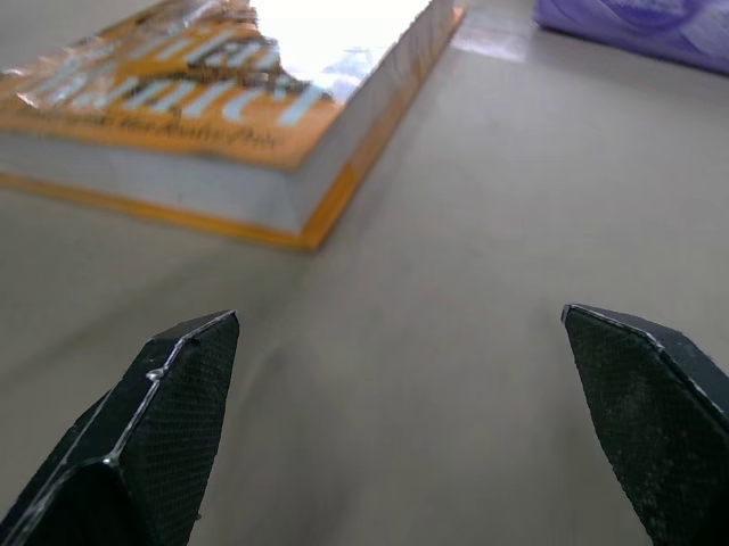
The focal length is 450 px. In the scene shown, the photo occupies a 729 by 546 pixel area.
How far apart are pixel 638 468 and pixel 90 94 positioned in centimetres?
18.5

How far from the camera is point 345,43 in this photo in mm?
170

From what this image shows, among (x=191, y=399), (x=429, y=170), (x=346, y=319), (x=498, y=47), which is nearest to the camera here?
(x=191, y=399)

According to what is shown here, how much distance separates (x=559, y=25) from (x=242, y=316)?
23.7 cm

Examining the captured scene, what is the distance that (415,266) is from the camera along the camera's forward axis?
135mm

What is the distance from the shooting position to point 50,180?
0.506ft

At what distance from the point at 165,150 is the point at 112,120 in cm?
2.8

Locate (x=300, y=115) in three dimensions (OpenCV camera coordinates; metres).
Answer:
(-0.018, -0.047, 0.133)

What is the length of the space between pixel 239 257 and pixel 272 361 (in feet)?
0.14

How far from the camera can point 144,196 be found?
0.477 ft

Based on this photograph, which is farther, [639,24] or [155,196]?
[639,24]

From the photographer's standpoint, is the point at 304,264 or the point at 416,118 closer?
the point at 304,264

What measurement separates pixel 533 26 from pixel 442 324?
23.3 centimetres

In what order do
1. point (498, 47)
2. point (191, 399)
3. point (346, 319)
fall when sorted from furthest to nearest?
point (498, 47)
point (346, 319)
point (191, 399)

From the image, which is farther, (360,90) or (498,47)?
(498,47)

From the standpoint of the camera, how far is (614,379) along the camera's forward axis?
0.08m

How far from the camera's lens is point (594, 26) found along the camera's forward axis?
23.3 centimetres

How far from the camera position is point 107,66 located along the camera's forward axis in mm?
169

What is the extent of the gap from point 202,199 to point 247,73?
0.170 ft

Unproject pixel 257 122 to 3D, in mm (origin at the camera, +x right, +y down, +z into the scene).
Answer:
(-30, -45, 131)

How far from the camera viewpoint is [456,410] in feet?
0.33

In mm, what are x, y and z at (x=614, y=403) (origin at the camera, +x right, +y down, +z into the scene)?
(46, 23, 80)

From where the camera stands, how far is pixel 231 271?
0.14 metres
